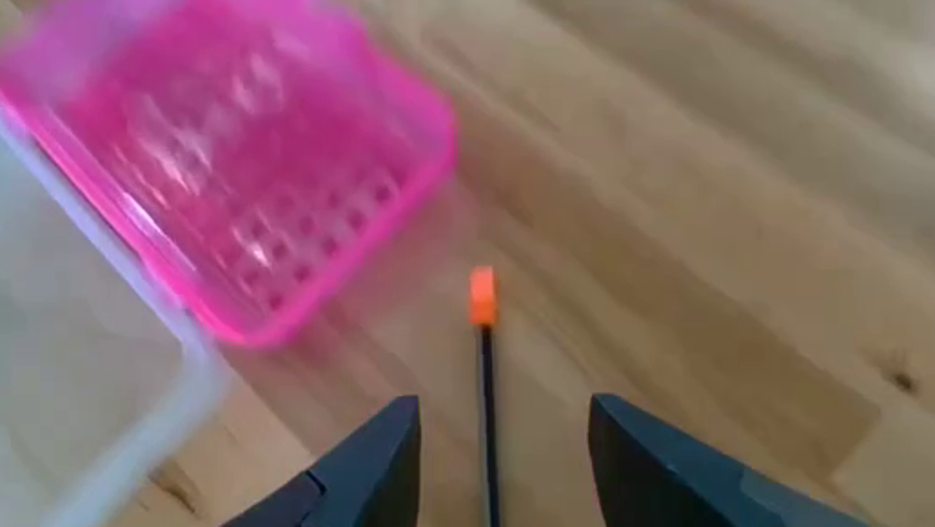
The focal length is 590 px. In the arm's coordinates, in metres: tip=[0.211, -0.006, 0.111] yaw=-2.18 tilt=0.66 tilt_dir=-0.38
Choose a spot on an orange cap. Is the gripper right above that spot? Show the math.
Orange cap: at (485, 308)
Going straight down, the gripper lands at: (540, 456)
Gap right in the picture ≈ -0.020 m
Gap up in the picture ≈ 0.060 m
Picture right, in the arm's axes = (cos(yaw), sin(yaw)) = (cos(-2.18), sin(-2.18)) = (-0.572, -0.820)
Picture up, in the arm's axes = (-sin(yaw), cos(yaw)) = (0.820, -0.572)
Move = gap right * picture right + gap up * picture up = -0.020 * (-0.572, -0.820) + 0.060 * (0.820, -0.572) = (0.061, -0.018) m
New position = tip + move = (0.211, -0.006) + (0.061, -0.018) = (0.272, -0.024) m
Distance to move = sqrt(0.061^2 + (-0.018)^2) = 0.064 m
Lined up (within 0.02 m)? 0.064 >= 0.02, so no
